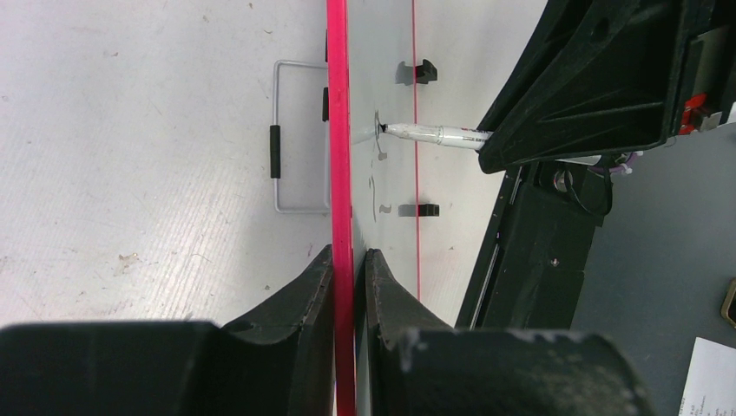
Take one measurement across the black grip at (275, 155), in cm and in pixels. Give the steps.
Actual span ≈ 5.3 cm
Edge pixels: (275, 125), (275, 178)
Span in the image = 178 - 125 = 53 px
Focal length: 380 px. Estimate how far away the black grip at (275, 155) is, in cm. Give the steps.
Distance = focal length * actual span / span in the image = 380 * 5.3 / 53 = 38.0 cm
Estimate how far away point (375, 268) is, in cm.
11.6
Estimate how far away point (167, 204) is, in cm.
35.0
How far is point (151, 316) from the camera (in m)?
0.348
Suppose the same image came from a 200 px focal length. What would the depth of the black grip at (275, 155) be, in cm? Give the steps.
Distance = focal length * actual span / span in the image = 200 * 5.3 / 53 = 20.0 cm
